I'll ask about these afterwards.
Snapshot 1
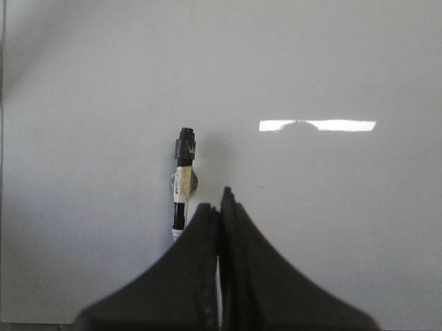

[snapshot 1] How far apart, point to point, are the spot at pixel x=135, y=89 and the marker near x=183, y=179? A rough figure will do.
~12 cm
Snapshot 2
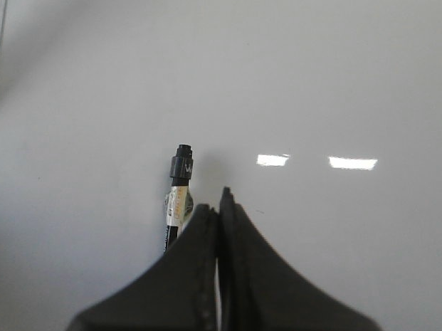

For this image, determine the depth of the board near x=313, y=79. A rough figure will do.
~38 cm
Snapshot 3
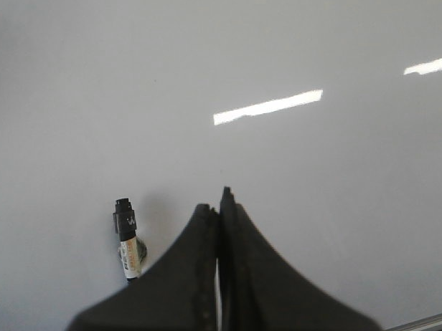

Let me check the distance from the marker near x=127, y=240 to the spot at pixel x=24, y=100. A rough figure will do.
~19 cm
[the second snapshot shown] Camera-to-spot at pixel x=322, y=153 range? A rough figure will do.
~37 cm
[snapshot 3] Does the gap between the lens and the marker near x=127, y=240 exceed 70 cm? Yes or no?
no
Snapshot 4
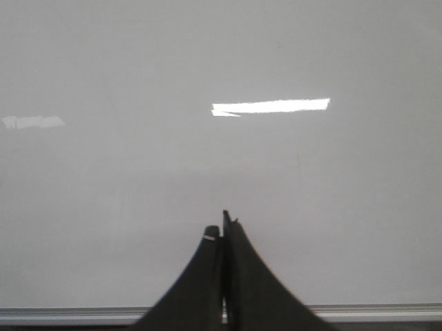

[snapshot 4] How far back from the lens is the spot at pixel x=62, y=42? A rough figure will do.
~35 cm
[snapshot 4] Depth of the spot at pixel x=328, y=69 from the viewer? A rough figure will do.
~33 cm
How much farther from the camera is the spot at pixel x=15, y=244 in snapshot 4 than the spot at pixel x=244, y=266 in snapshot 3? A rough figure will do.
29 cm
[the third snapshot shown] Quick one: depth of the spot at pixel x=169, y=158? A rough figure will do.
~40 cm
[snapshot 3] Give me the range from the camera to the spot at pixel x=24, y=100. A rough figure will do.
~38 cm
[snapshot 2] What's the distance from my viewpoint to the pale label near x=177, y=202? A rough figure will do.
~35 cm
